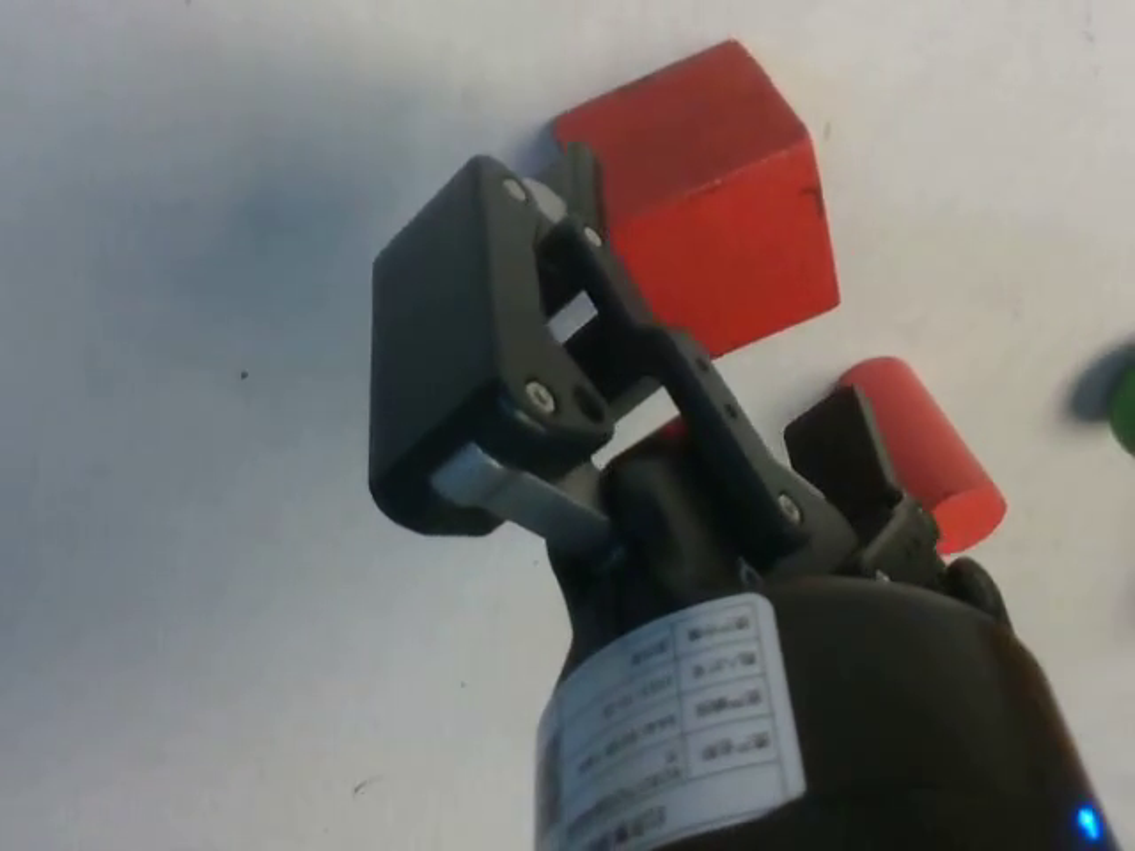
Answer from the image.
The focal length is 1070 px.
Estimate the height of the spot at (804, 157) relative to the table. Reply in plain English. It's 5.1 centimetres up.
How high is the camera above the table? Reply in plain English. It's 24.2 centimetres up.
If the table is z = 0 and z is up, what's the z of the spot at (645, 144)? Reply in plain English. It's 2.8 centimetres up.
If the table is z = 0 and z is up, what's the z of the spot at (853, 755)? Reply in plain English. Its height is 19.5 centimetres.
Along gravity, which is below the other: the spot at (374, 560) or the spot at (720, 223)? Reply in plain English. The spot at (374, 560) is lower.
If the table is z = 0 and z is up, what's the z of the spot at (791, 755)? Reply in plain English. Its height is 19.4 centimetres.
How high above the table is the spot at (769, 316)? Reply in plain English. It's 5.1 centimetres up.
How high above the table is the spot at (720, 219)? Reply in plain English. Its height is 5.1 centimetres.
